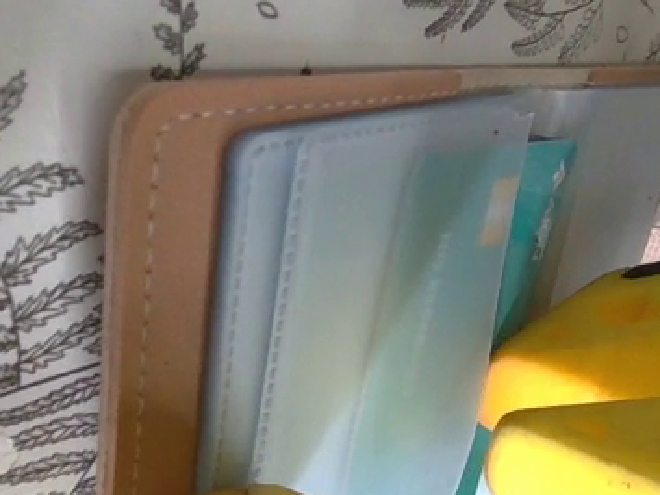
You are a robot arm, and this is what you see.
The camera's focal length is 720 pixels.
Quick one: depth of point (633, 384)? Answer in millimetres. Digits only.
134
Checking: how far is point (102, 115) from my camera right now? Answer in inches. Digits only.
2.7
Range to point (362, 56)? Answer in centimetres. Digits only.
9.6
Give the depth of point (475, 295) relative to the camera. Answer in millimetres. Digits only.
123
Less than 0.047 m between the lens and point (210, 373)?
no
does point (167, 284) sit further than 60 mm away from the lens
yes
